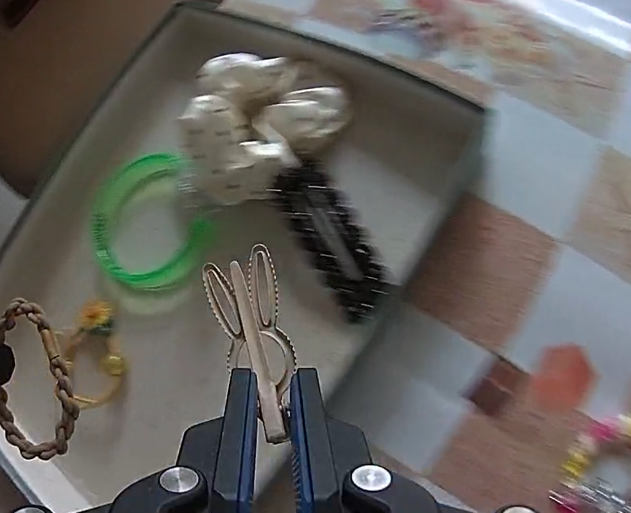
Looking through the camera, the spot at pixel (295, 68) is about 25 cm away.
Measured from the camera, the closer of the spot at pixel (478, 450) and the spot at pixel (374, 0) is the spot at pixel (478, 450).
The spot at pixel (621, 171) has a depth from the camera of 22 cm.
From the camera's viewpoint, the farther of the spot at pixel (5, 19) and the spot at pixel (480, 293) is the spot at pixel (5, 19).
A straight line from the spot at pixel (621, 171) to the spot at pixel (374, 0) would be 18 cm long.
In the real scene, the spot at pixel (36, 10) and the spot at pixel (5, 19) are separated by 8 cm, point to point.
